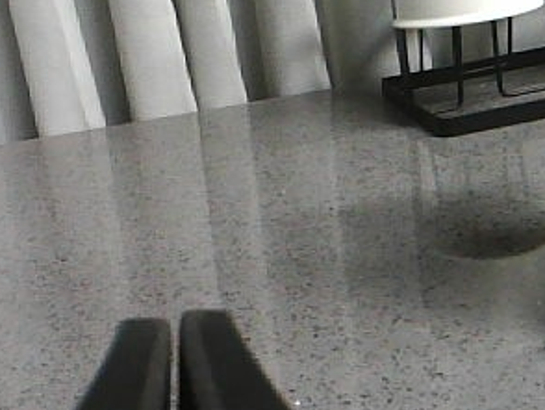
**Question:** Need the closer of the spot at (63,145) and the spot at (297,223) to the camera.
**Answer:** The nearer to the camera, of the spot at (63,145) and the spot at (297,223), is the spot at (297,223).

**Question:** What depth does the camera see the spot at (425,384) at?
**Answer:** The spot at (425,384) is at a depth of 35.7 cm.

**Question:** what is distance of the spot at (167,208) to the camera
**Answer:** The distance from the camera to the spot at (167,208) is 57.0 cm.

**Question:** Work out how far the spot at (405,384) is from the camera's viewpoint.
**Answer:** The spot at (405,384) sits 35.9 cm from the camera.

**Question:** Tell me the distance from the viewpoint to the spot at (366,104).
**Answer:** Seen from the camera, the spot at (366,104) lies at a depth of 72.1 cm.

